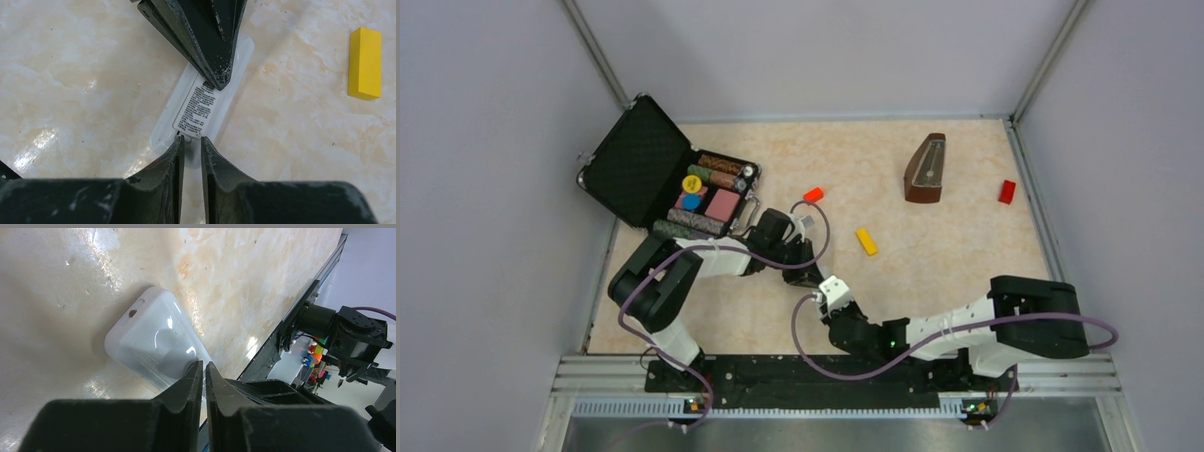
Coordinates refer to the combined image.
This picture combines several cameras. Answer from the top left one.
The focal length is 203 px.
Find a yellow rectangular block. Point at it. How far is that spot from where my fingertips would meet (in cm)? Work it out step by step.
Where the fingertips would meet: at (192, 141), depth ≈ 14.9 cm
Yellow rectangular block: at (365, 63), depth ≈ 20.4 cm
Ahead = object depth − fingertip depth = 20.4 − 14.9 = 5.5 cm
Right of the fingertips ≈ 17.4 cm
Down from the fingertips ≈ -7.2 cm
Total distance = √(ahead² + right² + down²) = √(5.5² + 17.4² + (-7.2)²) = 19.6 cm
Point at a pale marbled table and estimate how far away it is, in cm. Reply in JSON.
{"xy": [70, 70], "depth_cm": 17.5}
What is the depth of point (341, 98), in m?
0.206
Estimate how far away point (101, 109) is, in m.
0.171
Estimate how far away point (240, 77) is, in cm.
19.2
